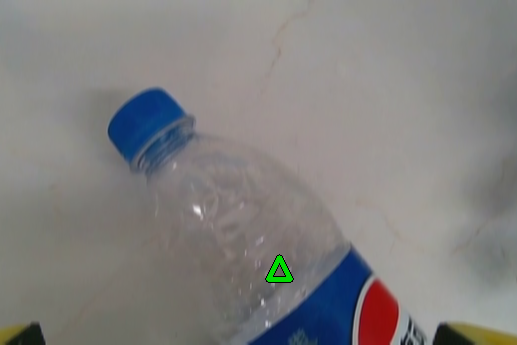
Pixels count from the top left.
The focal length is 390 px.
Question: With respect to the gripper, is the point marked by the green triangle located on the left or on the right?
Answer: Measured against the claw, the point marked by the green triangle lies right.

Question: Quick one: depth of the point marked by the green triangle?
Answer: The depth at the point marked by the green triangle is 0.130 m.

